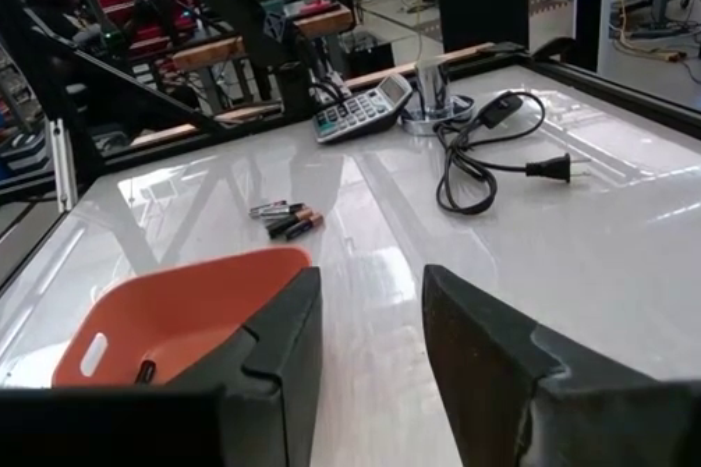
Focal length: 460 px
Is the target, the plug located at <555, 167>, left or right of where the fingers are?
right

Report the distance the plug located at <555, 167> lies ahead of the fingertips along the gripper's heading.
29.0 cm

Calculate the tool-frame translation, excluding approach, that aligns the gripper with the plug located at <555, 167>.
18.3 cm to the right; 4.4 cm down

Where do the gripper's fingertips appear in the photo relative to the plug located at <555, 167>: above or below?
below

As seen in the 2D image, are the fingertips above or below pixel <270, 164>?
below

